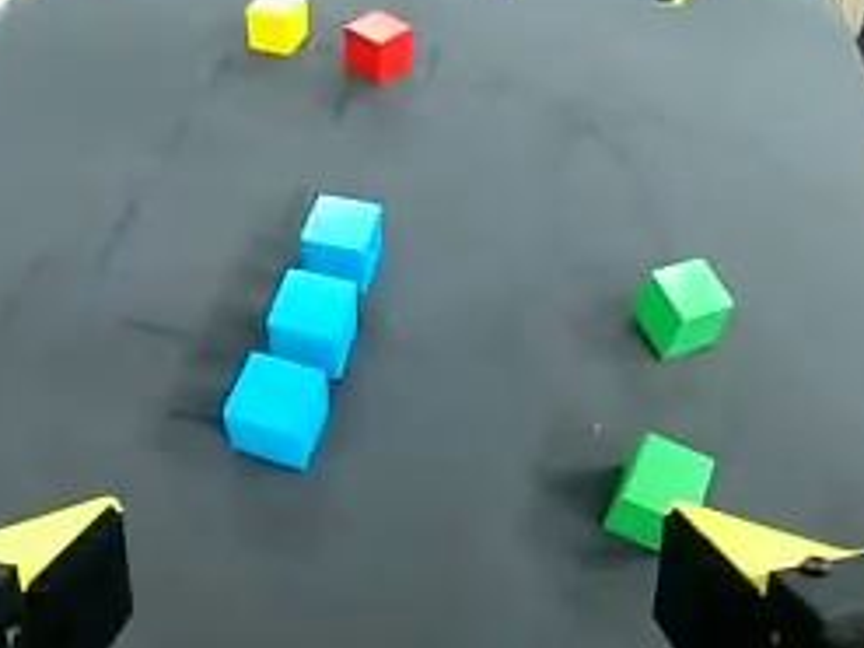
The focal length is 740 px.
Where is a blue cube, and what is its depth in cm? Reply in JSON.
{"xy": [274, 411], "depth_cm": 25.9}
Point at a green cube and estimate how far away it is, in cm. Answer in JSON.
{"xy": [662, 474], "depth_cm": 24.5}
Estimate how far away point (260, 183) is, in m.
0.383
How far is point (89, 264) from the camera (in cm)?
34.2
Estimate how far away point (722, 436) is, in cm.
28.8
